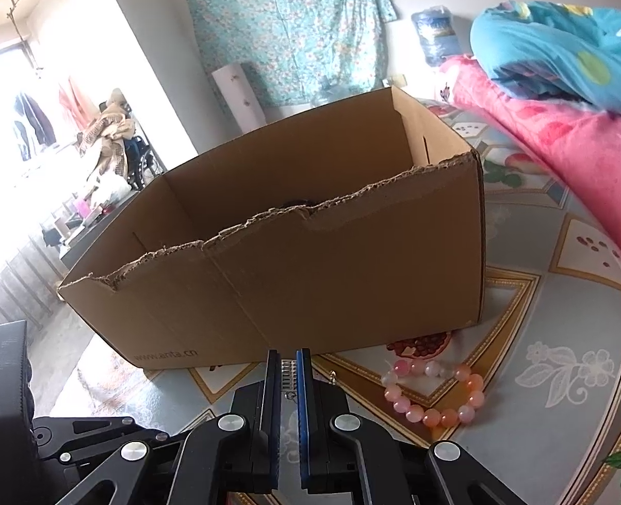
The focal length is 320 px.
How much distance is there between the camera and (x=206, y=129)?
1.860 m

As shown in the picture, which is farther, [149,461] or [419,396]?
[419,396]

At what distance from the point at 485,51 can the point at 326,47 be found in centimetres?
170.2

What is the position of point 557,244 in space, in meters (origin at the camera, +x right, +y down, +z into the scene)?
(0.173, -0.011, 0.173)

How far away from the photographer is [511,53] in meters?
0.305

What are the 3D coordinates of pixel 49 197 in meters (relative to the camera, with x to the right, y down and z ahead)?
(-2.089, -0.516, 1.902)

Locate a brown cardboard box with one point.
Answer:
(311,265)

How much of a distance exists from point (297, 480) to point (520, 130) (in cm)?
46.5

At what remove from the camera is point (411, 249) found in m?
0.144

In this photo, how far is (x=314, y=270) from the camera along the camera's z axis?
15.6cm

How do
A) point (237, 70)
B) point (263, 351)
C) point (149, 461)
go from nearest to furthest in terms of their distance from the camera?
1. point (149, 461)
2. point (263, 351)
3. point (237, 70)

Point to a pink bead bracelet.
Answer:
[435,394]

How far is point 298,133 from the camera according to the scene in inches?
12.67

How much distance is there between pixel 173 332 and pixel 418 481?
18.9 cm

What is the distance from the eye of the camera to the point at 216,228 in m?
0.397

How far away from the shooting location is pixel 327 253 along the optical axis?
0.148 meters

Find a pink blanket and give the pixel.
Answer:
(620, 203)

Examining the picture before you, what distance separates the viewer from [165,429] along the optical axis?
19.0 centimetres

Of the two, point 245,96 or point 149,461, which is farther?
point 245,96

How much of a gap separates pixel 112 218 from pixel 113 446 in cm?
151.2
